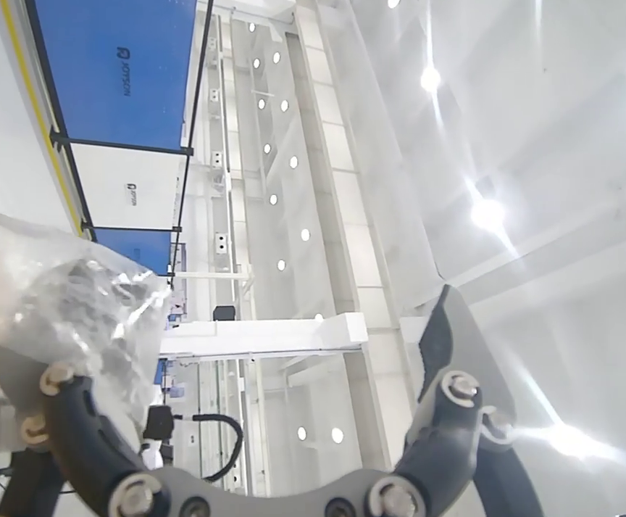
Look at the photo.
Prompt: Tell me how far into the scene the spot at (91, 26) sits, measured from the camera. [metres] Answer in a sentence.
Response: In camera coordinates, the spot at (91, 26) has a depth of 1.95 m.

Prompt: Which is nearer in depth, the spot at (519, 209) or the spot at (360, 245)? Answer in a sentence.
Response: From the camera's viewpoint, the closer of the spot at (519, 209) and the spot at (360, 245) is the spot at (519, 209).

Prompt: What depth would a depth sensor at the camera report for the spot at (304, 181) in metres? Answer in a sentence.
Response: The distance from the camera to the spot at (304, 181) comes out to 6.68 m.

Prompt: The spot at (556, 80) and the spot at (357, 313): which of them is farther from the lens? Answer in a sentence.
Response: Looking at the spot at (556, 80) and the spot at (357, 313), the one further back is the spot at (357, 313).

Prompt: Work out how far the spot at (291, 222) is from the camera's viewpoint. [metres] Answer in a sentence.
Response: Relative to the camera, the spot at (291, 222) sits at a depth of 6.81 m.

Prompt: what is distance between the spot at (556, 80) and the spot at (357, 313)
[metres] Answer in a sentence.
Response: The estimated distance from the spot at (357, 313) to the spot at (556, 80) is 3.72 m.

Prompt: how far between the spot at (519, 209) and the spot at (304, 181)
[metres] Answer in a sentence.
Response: Taking depth into account, the spot at (519, 209) and the spot at (304, 181) are 3.62 m apart.

